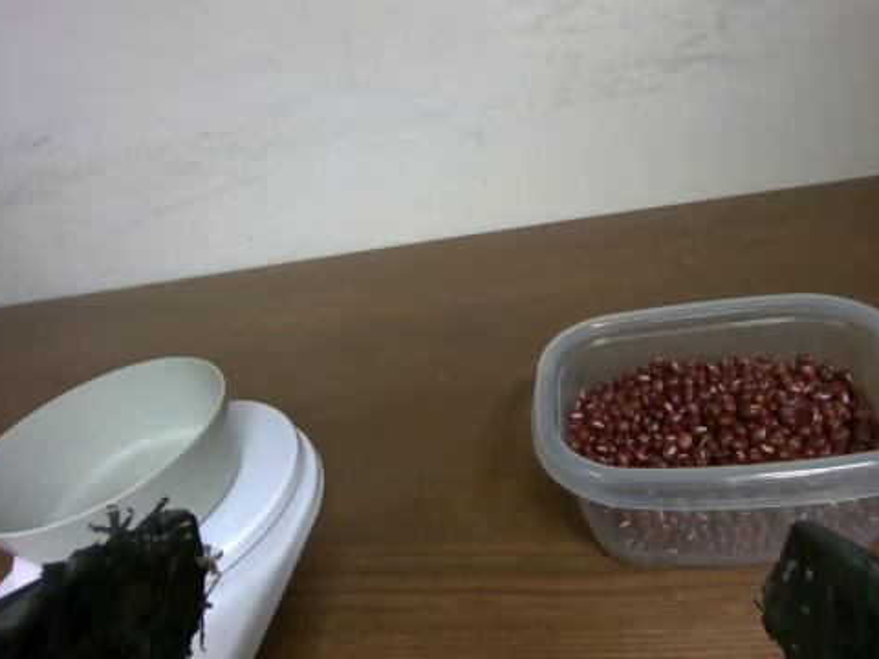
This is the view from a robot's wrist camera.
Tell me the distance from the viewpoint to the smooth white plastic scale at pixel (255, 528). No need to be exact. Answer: around 28 cm
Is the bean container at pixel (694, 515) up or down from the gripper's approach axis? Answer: down
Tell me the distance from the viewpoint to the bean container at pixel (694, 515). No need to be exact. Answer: around 23 cm
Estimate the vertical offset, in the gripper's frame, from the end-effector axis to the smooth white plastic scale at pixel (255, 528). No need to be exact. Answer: down: 13 cm
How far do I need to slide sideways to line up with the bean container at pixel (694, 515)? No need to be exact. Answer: right: 7 cm
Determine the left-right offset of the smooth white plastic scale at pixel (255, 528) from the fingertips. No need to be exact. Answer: left: 11 cm
